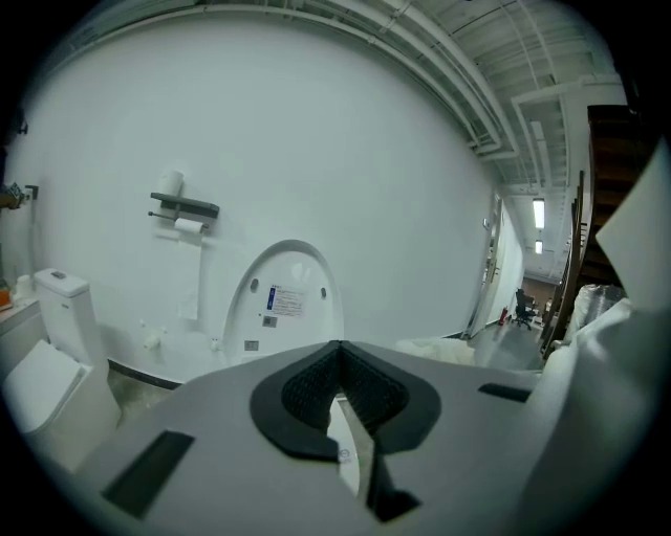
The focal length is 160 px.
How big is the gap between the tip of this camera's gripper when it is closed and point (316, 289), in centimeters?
51.0

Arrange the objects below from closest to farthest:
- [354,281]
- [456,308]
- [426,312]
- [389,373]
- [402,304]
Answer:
[389,373] < [354,281] < [402,304] < [426,312] < [456,308]

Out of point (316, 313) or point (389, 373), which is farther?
point (316, 313)

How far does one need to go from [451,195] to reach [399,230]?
0.731m

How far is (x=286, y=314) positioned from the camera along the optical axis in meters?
0.557

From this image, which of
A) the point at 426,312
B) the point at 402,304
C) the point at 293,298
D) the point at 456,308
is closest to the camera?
the point at 293,298

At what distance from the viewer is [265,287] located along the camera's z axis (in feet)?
1.720

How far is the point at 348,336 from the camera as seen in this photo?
92.1 cm

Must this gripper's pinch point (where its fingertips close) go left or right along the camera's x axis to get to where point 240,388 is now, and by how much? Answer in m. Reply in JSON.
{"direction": "left", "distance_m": 0.048}

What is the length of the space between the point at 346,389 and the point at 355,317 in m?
0.853

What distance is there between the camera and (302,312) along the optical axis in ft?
1.915

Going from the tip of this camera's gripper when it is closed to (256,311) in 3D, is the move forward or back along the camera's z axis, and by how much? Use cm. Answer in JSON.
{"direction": "forward", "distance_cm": 39.4}

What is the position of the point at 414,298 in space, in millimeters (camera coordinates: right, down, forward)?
(586, 235, 1104)

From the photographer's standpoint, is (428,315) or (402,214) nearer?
(402,214)

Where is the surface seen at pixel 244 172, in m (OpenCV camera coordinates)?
(-0.390, -0.408, 0.559)

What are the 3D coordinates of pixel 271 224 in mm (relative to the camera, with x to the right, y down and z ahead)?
(-283, -187, 644)

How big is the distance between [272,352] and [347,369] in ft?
1.809

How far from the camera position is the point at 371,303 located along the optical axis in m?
0.941

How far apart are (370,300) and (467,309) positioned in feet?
5.174

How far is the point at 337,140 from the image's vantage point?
0.685 metres

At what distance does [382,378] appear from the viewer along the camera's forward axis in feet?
0.222

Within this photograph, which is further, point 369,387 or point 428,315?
point 428,315

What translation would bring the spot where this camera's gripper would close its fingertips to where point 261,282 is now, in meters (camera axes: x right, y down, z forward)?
(-0.267, -0.003, 0.407)

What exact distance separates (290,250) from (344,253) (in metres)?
0.316

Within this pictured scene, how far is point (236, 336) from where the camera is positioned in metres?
0.462

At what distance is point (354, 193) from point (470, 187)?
144.7 centimetres

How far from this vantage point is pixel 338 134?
0.679 m
